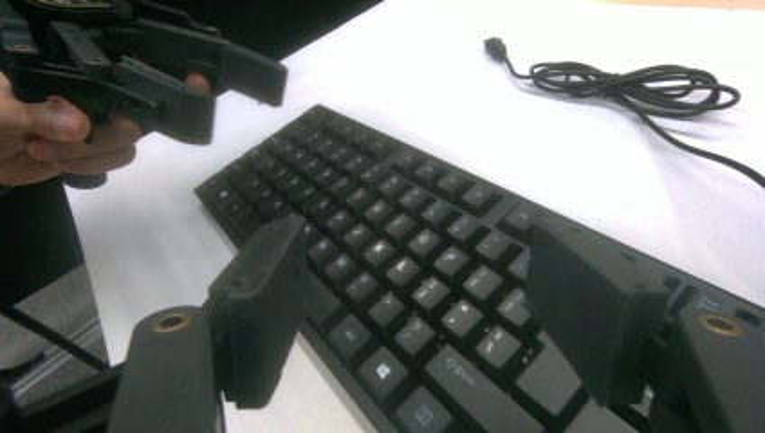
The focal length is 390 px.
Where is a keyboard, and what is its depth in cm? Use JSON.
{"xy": [423, 334], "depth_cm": 16.5}
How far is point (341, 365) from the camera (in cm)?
17.1
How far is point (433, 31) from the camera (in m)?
0.438
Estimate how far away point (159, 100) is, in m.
0.161
